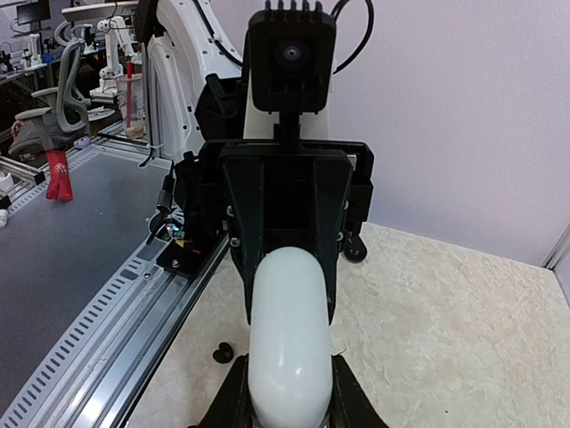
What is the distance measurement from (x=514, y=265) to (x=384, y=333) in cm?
38.8

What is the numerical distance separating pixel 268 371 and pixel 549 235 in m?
0.779

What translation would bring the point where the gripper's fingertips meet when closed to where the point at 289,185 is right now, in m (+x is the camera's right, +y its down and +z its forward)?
(0.000, -0.068, 0.071)

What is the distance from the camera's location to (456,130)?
0.492 meters

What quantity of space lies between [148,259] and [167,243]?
44mm

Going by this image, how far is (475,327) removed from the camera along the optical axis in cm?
39.1

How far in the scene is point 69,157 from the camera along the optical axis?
663 mm

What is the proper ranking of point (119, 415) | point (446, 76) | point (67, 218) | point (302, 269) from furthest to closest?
1. point (67, 218)
2. point (446, 76)
3. point (119, 415)
4. point (302, 269)

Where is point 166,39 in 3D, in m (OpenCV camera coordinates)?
(-0.168, -0.243, 0.358)

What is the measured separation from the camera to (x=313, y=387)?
0.221 feet

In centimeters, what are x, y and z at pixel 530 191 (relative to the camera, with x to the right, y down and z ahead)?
(51.5, -4.6, 49.7)

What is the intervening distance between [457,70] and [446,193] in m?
0.248

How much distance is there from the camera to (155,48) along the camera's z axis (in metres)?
0.366

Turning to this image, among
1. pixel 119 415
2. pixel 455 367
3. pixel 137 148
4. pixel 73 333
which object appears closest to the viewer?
pixel 119 415

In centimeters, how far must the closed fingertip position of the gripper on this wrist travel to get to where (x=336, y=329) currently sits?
31.2

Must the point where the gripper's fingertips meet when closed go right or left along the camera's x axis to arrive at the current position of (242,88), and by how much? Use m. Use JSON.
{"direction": "left", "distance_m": 0.040}

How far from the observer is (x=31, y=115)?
125.8 cm

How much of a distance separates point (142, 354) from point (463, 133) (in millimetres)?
624

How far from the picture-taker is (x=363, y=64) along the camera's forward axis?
0.481m

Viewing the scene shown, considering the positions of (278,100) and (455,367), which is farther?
(455,367)

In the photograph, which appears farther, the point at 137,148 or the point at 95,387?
the point at 137,148

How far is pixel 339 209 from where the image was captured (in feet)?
0.439

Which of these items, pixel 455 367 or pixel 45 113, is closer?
pixel 455 367

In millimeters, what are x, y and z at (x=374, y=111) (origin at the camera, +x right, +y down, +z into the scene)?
(162, -186, 523)

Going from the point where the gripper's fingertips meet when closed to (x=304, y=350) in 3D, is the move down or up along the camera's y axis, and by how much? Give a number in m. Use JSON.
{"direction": "up", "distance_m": 0.017}

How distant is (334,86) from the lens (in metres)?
0.517

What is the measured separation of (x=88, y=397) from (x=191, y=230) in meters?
0.278
